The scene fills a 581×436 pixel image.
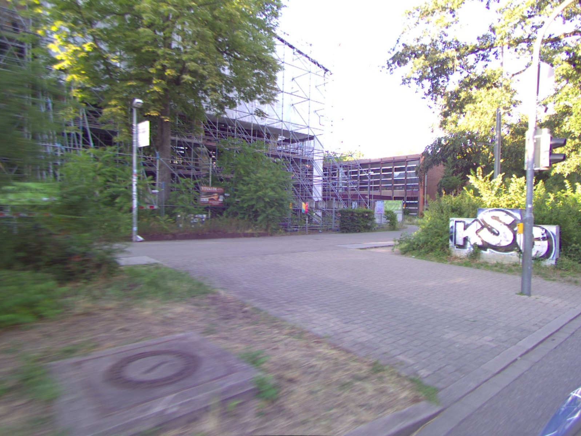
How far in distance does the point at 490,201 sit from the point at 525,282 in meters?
5.50

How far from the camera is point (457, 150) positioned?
3879 cm

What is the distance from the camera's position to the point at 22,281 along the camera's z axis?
13.0 feet

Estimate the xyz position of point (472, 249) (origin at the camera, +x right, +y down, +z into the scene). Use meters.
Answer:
(5.28, 0.87, 10.46)

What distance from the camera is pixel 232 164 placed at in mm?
19499

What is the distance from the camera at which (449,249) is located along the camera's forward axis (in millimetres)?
10998

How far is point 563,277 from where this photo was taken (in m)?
8.40

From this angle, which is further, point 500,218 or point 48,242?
point 500,218

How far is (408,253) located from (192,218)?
8.23m

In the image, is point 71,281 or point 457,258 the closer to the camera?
point 71,281

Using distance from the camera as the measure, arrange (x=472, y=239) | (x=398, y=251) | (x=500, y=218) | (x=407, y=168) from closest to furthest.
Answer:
(x=500, y=218)
(x=472, y=239)
(x=398, y=251)
(x=407, y=168)

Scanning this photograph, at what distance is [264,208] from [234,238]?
2.56m

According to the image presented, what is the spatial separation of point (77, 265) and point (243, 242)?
24.2ft

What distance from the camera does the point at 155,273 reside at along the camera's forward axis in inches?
270

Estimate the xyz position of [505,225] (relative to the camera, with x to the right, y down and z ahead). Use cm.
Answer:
(592, 20, 989)

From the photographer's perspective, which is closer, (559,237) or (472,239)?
(559,237)

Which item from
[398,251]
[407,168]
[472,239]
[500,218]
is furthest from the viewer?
[407,168]

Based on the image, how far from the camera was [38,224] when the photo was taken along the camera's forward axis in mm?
4986

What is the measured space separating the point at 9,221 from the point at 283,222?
18.9 m

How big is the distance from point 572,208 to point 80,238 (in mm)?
11099

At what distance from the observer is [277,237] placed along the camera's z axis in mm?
15215

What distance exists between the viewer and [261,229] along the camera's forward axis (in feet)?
52.9

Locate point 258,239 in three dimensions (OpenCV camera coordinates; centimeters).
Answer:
(-122, 80, 1380)
